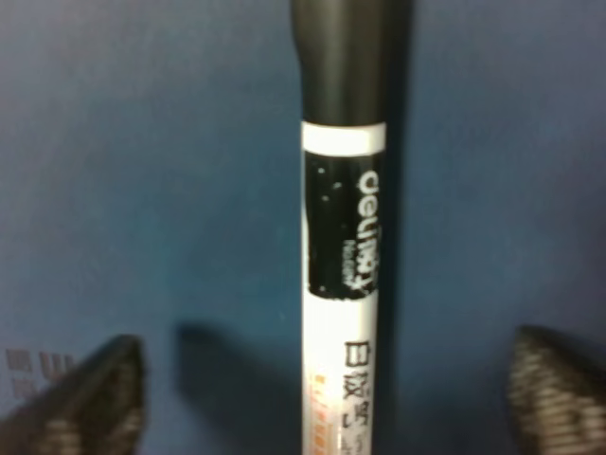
How far from the spot at pixel [126, 145] is the spot at pixel [463, 161]?
(A) 3 inches
(B) 2 inches

A

The spot at pixel [19, 211] — depth?
(A) 5 inches
(B) 3 inches
(C) 1 inch

A

Depth estimate for the spot at pixel [279, 44], please.
(A) 4 inches
(B) 2 inches

A

I need the actual distance from the spot at pixel [28, 108] to the spot at pixel [19, 211], not the on-screen one. Measure in inches. Roughly is fine.

1 inch

Calculate the distance from the spot at pixel [279, 44] to the spot at pixel [131, 186]. Measure in inches. Roughly is fine.

2 inches

Please tell me the depth of the spot at pixel [126, 145] as seen from the camera.
(A) 9 inches
(B) 5 inches

B

What's the depth of the spot at pixel [28, 108] in this frame?
(A) 5 inches
(B) 3 inches
(C) 1 inch

A

How much distance separates the camera from the spot at pixel [514, 363]?
(A) 9 inches
(B) 16 inches
(C) 5 inches

C

